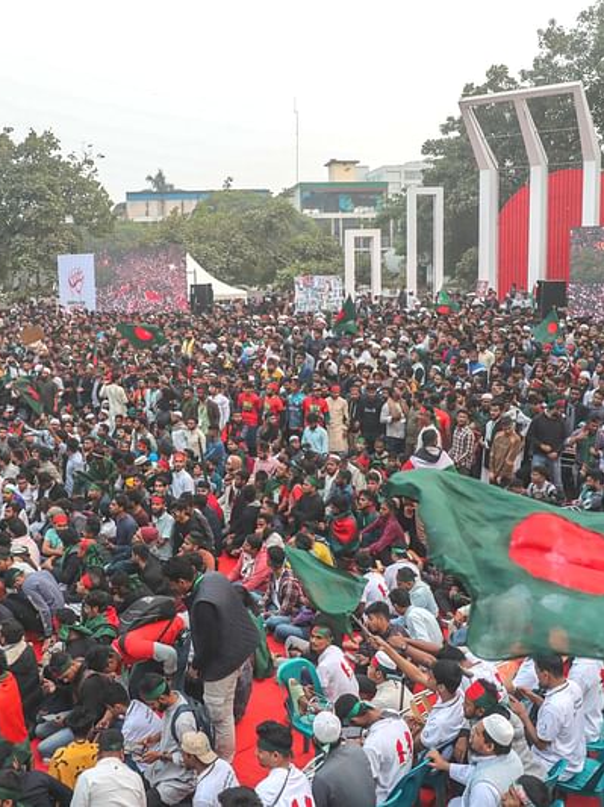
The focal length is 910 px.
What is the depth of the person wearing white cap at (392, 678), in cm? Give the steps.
Opposite edges: (375, 651), (407, 712)
Real size ~ 44.1 cm
Size in pixels = sqrt((407 - 375)**2 + (712 - 651)**2) = 69 px
Distance from the camera = focal length * real size / size in pixels = 910 * 44.1 / 69 = 581.6 cm
